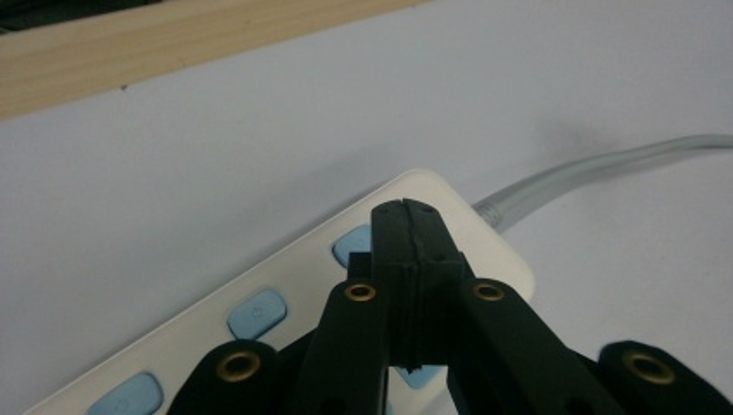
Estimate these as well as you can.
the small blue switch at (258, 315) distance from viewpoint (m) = 0.12
